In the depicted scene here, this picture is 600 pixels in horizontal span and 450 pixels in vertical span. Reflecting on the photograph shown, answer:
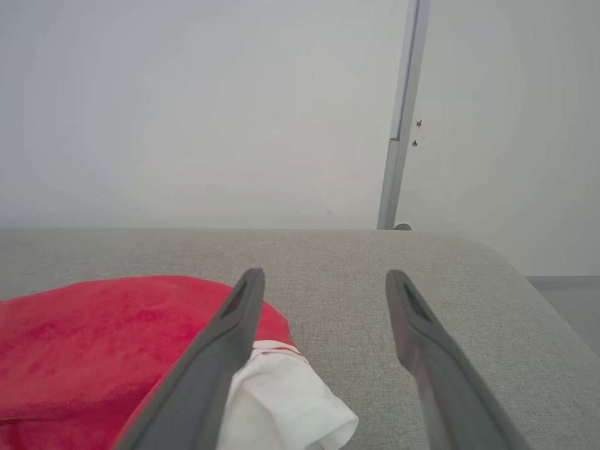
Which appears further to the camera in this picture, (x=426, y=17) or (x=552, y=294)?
(x=552, y=294)

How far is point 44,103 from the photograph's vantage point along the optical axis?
520mm

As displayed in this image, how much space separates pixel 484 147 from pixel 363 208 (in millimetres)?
303

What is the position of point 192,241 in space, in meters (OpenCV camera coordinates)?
(-0.141, 0.022, 0.419)

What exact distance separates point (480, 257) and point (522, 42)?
460 millimetres

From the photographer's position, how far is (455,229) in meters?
0.739

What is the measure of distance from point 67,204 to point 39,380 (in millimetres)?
515

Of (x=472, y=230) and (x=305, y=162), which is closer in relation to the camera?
(x=305, y=162)

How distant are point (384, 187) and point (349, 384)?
0.463 m

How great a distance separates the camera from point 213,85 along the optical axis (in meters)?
0.522

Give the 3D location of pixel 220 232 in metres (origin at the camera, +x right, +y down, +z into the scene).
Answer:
(-0.112, 0.010, 0.451)

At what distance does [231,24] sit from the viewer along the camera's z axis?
18.95 inches

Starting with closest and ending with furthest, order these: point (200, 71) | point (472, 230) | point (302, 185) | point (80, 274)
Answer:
point (80, 274) < point (200, 71) < point (302, 185) < point (472, 230)

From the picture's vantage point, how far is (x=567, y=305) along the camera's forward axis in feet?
2.753

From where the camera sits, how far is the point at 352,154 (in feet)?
1.920

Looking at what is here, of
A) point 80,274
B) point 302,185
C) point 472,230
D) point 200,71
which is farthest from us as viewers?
point 472,230

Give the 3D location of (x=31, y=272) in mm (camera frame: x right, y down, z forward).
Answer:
(-296, 52, 353)

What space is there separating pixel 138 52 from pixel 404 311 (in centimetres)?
57.6

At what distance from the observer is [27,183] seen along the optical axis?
1.906 feet

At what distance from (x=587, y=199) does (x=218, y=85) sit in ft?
2.915

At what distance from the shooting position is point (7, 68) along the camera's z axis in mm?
491

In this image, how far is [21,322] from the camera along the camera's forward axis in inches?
8.81

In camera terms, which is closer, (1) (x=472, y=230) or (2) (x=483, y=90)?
(2) (x=483, y=90)
